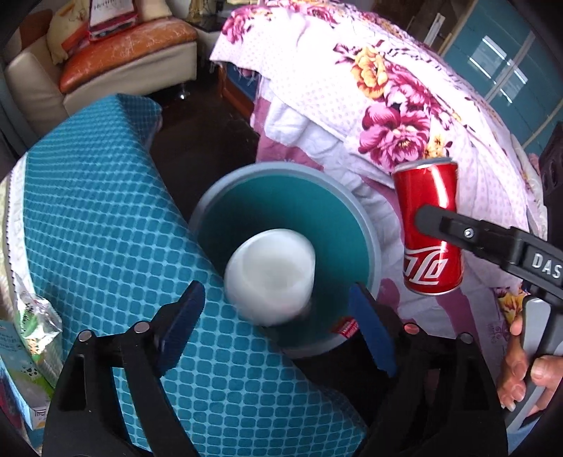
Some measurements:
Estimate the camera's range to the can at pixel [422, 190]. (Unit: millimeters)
About 114 mm

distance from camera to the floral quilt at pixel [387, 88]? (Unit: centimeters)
About 23.2 cm

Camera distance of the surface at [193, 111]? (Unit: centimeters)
About 94.4 cm

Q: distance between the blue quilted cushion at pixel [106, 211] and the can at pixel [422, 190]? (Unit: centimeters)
About 25.7 cm

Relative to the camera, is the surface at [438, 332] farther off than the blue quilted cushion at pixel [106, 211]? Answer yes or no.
Yes

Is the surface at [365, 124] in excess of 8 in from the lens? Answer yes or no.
Yes

